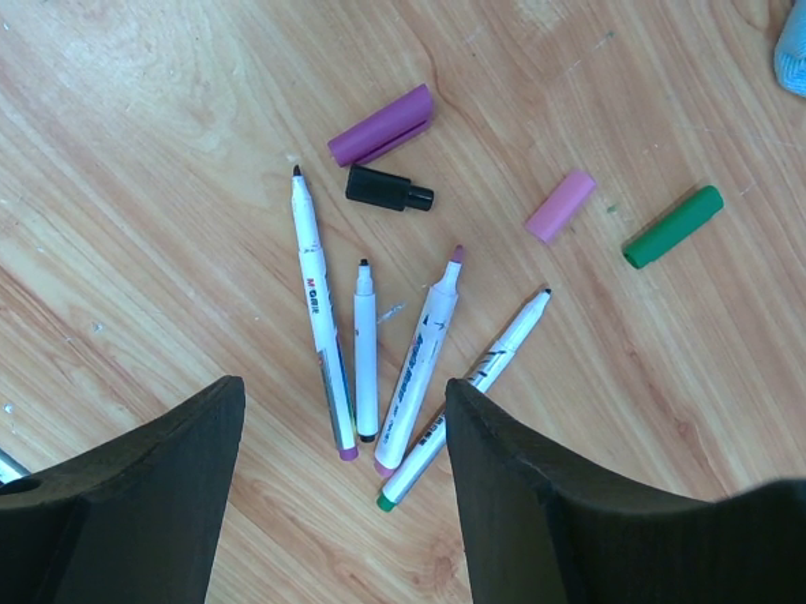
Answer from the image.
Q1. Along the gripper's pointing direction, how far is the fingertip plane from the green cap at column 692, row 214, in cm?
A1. About 9.4 cm.

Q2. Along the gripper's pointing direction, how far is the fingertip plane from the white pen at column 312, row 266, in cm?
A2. About 7.4 cm.

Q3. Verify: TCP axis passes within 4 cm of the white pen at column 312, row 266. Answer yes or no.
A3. yes

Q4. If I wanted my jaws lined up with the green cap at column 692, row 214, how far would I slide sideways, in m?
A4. 0.141 m to the right, more or less.

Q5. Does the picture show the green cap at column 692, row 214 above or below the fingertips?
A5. The green cap at column 692, row 214 appears above the fingertips in the picture.

